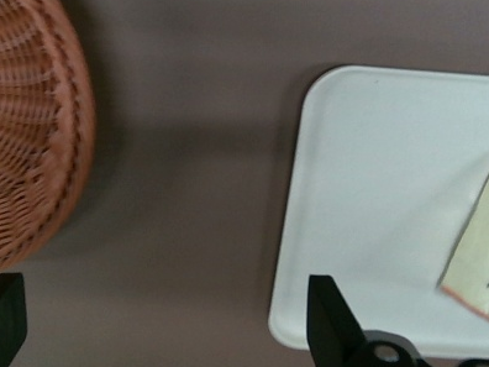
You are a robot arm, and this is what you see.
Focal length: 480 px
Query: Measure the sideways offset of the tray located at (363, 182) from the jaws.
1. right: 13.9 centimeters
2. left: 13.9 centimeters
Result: 1
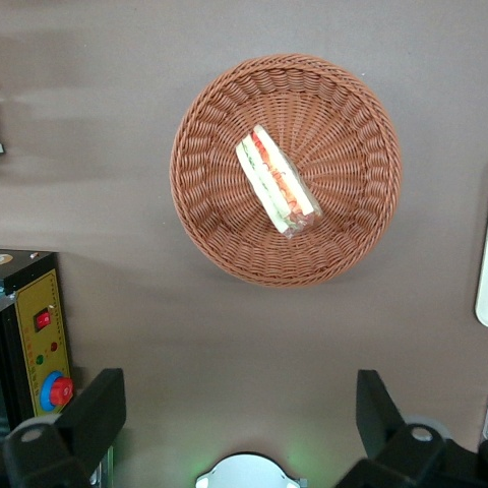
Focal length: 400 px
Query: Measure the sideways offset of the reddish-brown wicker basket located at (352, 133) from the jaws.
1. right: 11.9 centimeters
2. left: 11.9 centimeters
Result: 1
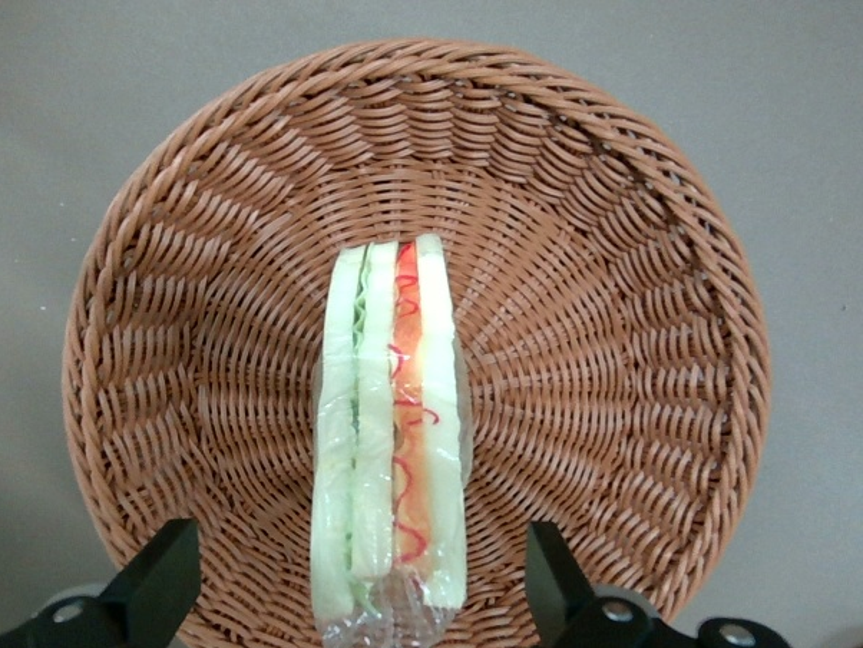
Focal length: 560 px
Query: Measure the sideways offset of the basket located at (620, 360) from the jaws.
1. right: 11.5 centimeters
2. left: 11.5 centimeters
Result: 1
